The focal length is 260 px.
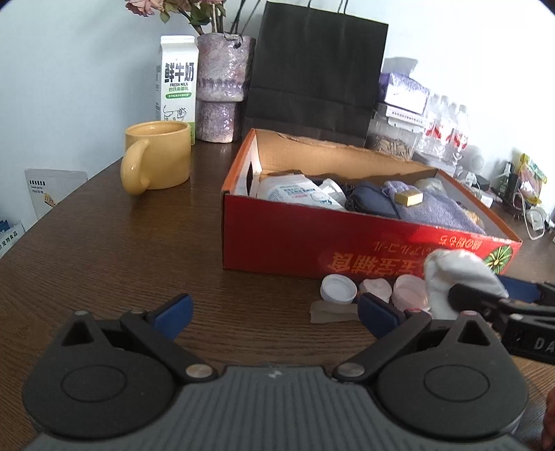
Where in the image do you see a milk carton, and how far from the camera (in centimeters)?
(177, 80), 40.0 centimeters

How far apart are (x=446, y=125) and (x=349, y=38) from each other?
333 millimetres

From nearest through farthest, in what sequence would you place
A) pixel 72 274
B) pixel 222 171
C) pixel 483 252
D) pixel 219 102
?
pixel 72 274 < pixel 483 252 < pixel 222 171 < pixel 219 102

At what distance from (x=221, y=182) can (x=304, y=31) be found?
0.349 metres

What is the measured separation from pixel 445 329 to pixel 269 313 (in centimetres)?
12.9

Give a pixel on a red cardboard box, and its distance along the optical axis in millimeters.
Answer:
(347, 243), 192 millimeters

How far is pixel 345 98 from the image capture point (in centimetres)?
45.3

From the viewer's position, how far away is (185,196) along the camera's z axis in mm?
312

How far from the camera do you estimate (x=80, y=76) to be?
0.507 meters

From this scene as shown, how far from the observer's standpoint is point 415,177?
0.392 metres

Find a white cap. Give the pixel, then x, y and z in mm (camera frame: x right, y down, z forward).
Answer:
[337, 289], at (49, 46, 198)

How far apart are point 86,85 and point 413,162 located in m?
0.868

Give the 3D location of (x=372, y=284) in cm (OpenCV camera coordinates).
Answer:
(8.3, 4.5, 20.7)

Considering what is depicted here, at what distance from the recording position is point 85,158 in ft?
2.157

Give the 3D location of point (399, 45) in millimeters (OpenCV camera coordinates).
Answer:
(300, -451, 455)

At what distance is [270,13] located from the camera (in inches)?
14.69

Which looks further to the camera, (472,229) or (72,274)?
(472,229)

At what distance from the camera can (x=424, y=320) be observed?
8.2 cm

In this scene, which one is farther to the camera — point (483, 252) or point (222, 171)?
point (222, 171)

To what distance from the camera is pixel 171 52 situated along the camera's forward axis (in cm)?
36.3

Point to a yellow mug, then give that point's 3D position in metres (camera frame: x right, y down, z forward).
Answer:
(158, 158), at (-0.146, -0.091, 0.291)
